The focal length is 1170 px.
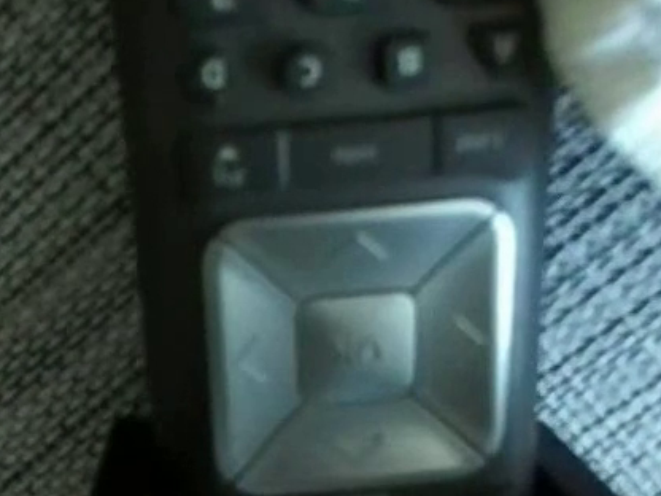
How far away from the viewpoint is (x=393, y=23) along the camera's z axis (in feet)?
0.401

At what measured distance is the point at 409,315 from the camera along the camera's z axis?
13.4 cm

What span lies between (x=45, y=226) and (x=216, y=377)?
36 mm

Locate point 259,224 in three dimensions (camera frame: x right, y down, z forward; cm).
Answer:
(-0.8, -0.2, 12.7)

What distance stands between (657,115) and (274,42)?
3.7 cm

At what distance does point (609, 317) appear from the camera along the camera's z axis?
173 mm

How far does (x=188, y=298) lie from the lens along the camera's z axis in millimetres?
129

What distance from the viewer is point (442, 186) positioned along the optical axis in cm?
12.9

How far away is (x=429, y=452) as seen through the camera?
0.140 metres

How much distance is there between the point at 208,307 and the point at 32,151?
0.121 ft

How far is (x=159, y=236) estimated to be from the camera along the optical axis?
0.419 feet

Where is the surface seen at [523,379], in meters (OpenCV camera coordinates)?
(0.022, 0.015, 0.141)

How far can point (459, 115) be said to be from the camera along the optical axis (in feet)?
0.415

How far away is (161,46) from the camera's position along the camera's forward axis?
0.119 m

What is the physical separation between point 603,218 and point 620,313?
0.048 feet

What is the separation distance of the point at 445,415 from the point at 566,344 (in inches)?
1.57

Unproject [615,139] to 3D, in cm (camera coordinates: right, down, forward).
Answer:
(2.7, -1.0, 12.2)
